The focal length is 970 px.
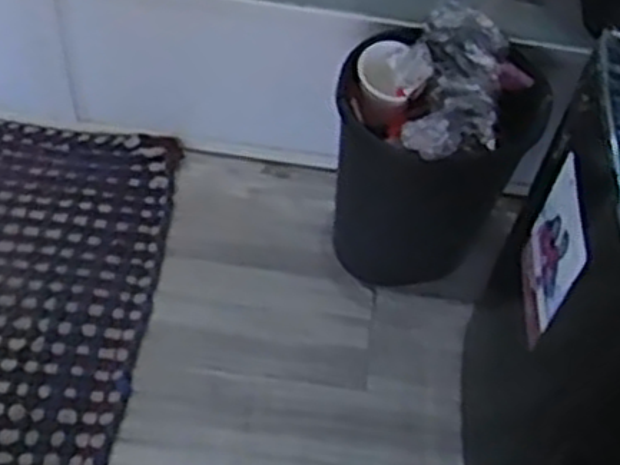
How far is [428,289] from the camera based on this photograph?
4.184ft

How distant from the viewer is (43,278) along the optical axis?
4.150 feet

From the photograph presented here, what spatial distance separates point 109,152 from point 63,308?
0.815 ft

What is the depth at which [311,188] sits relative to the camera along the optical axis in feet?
4.38

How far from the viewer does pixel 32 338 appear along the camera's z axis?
1.22 meters

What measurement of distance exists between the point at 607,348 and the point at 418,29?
0.45 m

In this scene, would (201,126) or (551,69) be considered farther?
(201,126)

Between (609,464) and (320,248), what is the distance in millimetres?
461

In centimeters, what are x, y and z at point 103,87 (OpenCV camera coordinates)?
(-27.8, -19.5, 132.4)

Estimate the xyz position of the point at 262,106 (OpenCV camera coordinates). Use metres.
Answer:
(-0.063, -0.168, 1.299)

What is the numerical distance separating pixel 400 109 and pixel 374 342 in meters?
0.34

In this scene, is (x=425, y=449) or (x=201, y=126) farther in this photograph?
(x=201, y=126)

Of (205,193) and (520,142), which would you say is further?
(205,193)

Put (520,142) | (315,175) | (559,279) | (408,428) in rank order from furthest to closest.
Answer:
(315,175) > (408,428) > (520,142) > (559,279)

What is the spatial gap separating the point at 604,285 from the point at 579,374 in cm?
13.5

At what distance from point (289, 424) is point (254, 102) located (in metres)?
0.42

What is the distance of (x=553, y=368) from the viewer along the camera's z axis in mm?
1236

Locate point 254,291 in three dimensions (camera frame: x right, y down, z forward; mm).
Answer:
(-73, 77, 1284)

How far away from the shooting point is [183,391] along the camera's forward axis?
3.941 ft

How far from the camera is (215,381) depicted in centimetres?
121.5

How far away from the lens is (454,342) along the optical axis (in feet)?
4.10

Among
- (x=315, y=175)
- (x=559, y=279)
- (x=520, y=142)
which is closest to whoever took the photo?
(x=559, y=279)

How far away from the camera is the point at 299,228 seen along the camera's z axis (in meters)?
1.33
